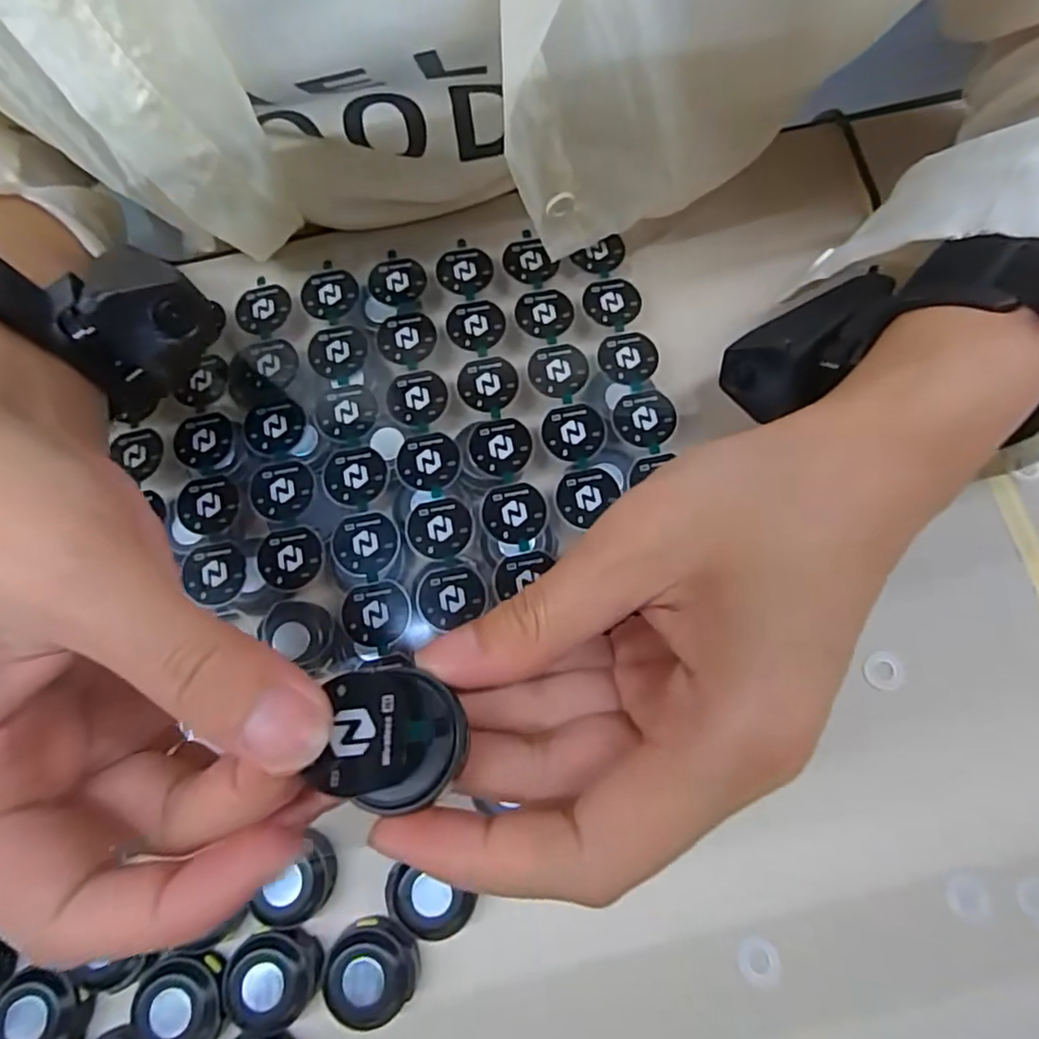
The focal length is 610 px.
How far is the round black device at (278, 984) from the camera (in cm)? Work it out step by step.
Edge pixels: (269, 930), (269, 1036)
True size ≈ 3.5 cm
Apparent size = 1036 - 930 = 106 px
Distance = focal length * true size / apparent size = 610 * 3.5 / 106 = 20.1 cm
